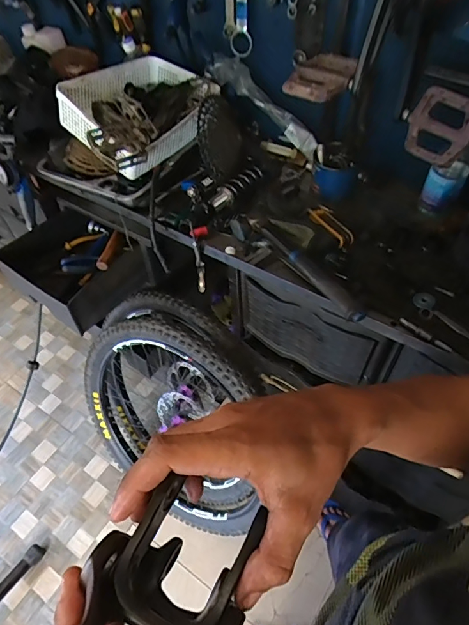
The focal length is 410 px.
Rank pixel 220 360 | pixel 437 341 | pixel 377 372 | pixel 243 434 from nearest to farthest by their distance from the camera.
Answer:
1. pixel 243 434
2. pixel 437 341
3. pixel 377 372
4. pixel 220 360

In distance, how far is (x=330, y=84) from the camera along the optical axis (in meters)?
0.627

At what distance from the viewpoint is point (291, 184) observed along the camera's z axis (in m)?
1.012

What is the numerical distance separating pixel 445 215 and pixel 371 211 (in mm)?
166

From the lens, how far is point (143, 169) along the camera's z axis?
88.3cm

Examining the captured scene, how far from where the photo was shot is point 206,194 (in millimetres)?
937

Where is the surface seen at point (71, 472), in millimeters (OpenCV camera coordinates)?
(-569, 558, 1428)

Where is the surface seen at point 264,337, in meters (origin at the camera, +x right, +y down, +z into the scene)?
(0.072, 0.060, 0.999)

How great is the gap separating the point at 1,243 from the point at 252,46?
4.468 ft

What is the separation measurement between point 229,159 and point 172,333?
17.02 inches

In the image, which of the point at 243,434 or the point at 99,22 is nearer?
the point at 243,434

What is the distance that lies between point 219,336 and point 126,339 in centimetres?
26.5

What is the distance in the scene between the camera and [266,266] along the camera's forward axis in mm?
856

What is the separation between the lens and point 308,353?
0.932 meters

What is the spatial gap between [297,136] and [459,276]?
503 mm

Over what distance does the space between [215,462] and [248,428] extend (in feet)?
0.093

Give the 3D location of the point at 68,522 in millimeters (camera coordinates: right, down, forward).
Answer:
(-537, 680, 1328)

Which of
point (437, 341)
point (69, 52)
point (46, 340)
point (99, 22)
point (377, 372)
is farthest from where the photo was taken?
point (46, 340)

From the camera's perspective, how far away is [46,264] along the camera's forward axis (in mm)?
1217

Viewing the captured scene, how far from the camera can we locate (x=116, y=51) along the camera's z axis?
1121 millimetres

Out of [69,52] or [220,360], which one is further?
[69,52]

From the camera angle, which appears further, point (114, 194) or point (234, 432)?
point (114, 194)

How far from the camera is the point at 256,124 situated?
1.077 m
